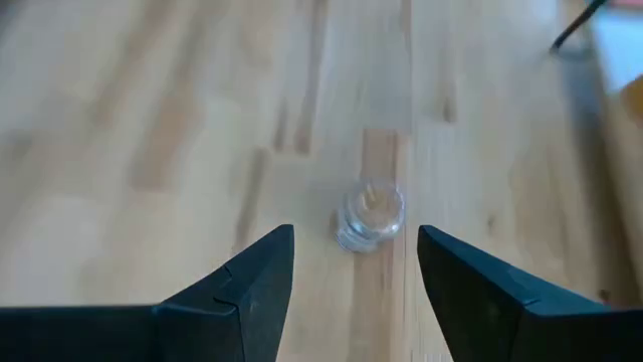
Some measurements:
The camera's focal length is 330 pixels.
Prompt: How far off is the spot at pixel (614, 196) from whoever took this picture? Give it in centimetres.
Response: 29.4 centimetres

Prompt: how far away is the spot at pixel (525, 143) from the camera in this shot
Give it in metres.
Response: 0.305 metres

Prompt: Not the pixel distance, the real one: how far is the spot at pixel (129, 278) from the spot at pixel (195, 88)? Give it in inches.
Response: 6.2 inches

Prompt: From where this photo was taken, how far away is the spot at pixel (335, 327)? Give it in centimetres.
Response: 22.3 centimetres

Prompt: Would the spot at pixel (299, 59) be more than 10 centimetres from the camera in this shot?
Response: Yes

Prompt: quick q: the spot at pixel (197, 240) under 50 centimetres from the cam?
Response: Yes

